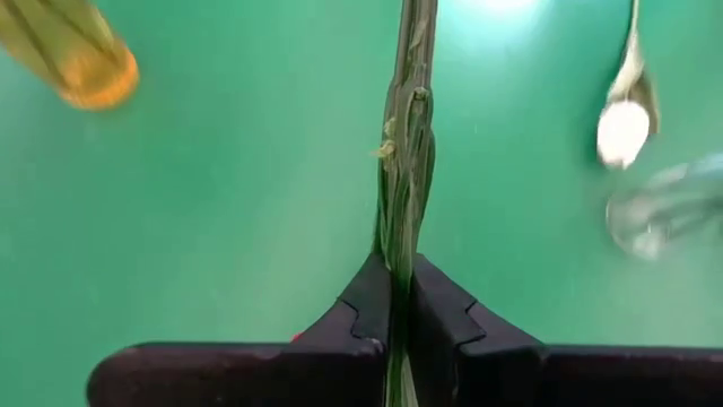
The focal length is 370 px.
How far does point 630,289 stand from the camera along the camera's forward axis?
26.7 cm

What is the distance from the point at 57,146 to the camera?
279 mm

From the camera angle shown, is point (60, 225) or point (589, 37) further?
point (589, 37)

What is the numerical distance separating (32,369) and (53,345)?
0.017m

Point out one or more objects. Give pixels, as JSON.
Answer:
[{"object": "green stalk", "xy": [398, 244]}]

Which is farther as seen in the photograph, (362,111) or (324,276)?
(362,111)

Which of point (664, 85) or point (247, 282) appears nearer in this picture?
point (247, 282)

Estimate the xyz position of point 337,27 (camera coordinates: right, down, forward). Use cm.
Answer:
(-2.4, -16.3, 32.8)

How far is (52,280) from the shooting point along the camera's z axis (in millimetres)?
248

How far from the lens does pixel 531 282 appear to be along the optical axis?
0.265 m

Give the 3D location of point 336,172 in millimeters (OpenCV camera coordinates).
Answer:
(-22, -28, 284)

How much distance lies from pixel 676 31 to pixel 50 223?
0.561 meters

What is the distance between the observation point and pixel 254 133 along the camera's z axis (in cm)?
29.0

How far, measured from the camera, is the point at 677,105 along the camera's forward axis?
320 millimetres

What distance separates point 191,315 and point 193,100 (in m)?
0.171

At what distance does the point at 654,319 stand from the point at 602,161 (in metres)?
0.125

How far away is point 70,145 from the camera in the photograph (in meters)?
0.280

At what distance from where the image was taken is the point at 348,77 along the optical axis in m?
0.311
